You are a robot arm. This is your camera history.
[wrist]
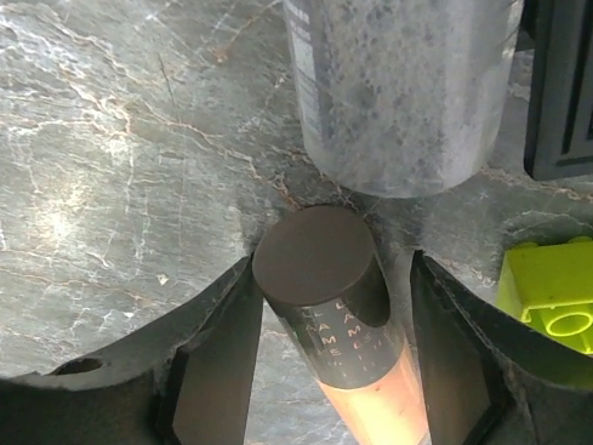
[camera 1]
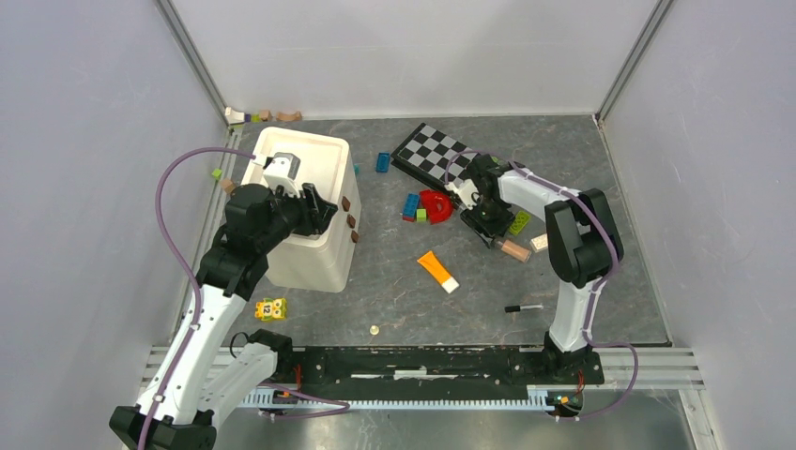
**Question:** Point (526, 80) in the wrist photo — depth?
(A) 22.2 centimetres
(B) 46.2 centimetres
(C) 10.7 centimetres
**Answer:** (C)

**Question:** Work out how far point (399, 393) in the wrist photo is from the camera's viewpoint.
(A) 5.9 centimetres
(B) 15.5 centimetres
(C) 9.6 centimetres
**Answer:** (B)

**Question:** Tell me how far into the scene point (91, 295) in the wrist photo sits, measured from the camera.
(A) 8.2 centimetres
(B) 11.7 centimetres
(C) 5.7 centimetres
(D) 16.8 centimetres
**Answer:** (D)

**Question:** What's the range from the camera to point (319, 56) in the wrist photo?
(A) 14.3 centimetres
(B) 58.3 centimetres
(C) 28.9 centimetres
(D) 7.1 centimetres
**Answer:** (D)

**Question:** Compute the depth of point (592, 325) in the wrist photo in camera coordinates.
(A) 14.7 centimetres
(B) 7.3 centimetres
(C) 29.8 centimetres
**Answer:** (A)

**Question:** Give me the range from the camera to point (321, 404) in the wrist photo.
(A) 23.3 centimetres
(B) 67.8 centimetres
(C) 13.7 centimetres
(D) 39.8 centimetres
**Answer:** (A)

